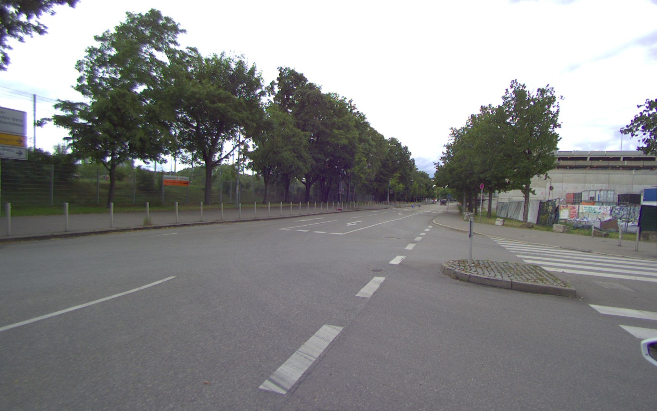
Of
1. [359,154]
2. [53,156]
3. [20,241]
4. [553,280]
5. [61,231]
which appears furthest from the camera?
[359,154]

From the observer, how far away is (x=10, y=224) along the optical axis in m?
11.9

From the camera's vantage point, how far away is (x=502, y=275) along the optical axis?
6.62 m

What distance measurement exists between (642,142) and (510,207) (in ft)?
63.4

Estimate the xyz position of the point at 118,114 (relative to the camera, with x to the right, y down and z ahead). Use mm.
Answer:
(-12077, -5134, 19186)

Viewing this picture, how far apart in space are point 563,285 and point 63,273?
9.22 meters

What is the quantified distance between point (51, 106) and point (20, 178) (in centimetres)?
442

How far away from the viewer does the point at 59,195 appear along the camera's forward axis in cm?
1945

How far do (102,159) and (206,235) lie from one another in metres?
11.0

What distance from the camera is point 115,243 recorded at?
9.68 metres

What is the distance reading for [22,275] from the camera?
6065 mm

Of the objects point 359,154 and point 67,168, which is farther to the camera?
point 359,154

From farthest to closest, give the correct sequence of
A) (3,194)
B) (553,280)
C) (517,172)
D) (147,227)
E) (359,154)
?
(359,154) → (517,172) → (3,194) → (147,227) → (553,280)

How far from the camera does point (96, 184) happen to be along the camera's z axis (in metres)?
23.6

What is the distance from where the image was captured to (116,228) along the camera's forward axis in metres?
12.3

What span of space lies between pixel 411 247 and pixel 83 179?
22.7 meters

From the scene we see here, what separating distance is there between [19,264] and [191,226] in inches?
298

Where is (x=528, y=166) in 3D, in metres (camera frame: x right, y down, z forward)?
(14.36, -2.87, 24.49)

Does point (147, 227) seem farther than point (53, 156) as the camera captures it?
No

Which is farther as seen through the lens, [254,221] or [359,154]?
[359,154]

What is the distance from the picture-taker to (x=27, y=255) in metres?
7.65

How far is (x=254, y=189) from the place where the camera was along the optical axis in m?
41.4

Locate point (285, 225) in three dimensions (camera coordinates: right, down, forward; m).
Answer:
(-2.26, 0.85, 16.53)
